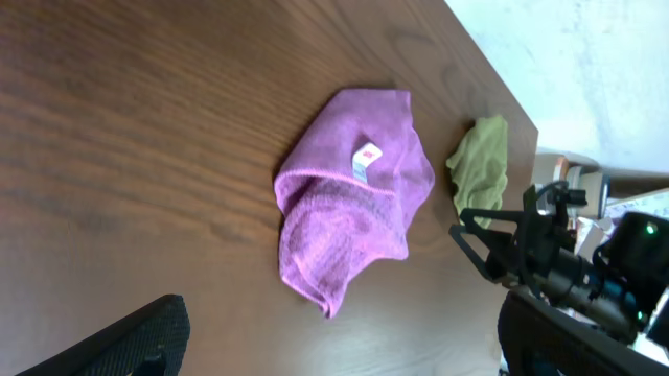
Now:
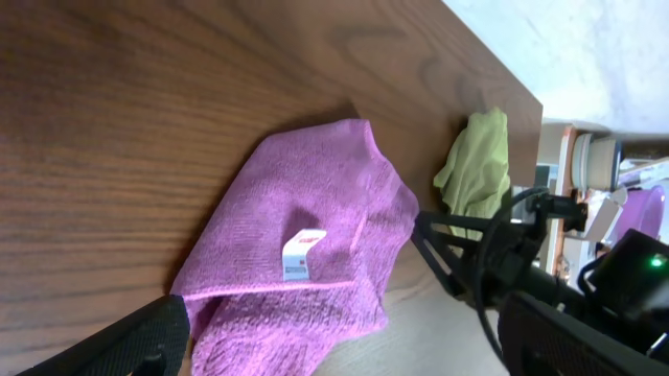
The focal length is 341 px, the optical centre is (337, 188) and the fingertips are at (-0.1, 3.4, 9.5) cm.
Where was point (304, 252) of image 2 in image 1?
[365, 165]
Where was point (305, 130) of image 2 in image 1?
[368, 90]
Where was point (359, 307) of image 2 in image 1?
[394, 220]
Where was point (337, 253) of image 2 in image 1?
[384, 174]
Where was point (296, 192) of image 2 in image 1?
[363, 124]
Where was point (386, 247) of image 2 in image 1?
[408, 202]
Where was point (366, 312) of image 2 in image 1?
[397, 230]
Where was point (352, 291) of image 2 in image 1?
[392, 205]
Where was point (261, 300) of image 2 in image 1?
[337, 187]
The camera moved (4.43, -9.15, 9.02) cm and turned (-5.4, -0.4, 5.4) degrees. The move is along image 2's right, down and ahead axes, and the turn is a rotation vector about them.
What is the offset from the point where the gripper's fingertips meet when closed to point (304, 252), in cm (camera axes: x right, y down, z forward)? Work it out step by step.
Match in image 1: (365, 165)
Lens distortion: small
With the camera's turn undone = (365, 165) rotated by (5.4, 0.4, -5.4) degrees = (364, 130)
Shift in y = 130 - 252 = -122 px
Pixels from centre = 130 - 188 = -58 px
Depth = (focal length * move down - pixels from centre * move ahead) / shift = (341 * (-9.15) - (-58) * 9.02) / (-122) = (-3120.15 - (-523.16)) / (-122) = -2596.99 / (-122) = 21.3 cm
Right of the camera = (x - centre x) * depth / focal length = (304 - 337) * 21.3 / 341 = -2.1 cm
Down from the camera = (y - centre y) * depth / focal length = (252 - 188) * 21.3 / 341 = 4.0 cm
Offset = (right, down, depth) - fingertips = (-2.1, 4.0, 21.3) - (-0.1, 3.4, 9.5) = (-2.0, 0.6, 11.8) cm
Would closing now pinch that exact spot? no
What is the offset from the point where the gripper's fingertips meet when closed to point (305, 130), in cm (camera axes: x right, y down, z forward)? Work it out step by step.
Match in image 1: (368, 90)
Lens distortion: small
With the camera's turn undone = (368, 90) rotated by (5.4, 0.4, -5.4) degrees = (360, 51)
Shift in y = 51 - 130 = -79 px
Pixels from centre = 51 - 188 = -137 px
Depth = (focal length * move down - pixels from centre * move ahead) / shift = (341 * (-9.15) - (-137) * 9.02) / (-79) = (-3120.15 - (-1235.74)) / (-79) = -1884.41 / (-79) = 23.9 cm
Right of the camera = (x - centre x) * depth / focal length = (305 - 337) * 23.9 / 341 = -2.2 cm
Down from the camera = (y - centre y) * depth / focal length = (130 - 188) * 23.9 / 341 = -4.1 cm
Offset = (right, down, depth) - fingertips = (-2.2, -4.1, 23.9) - (-0.1, 3.4, 9.5) = (-2.1, -7.5, 14.4) cm
Would closing now pinch that exact spot? no
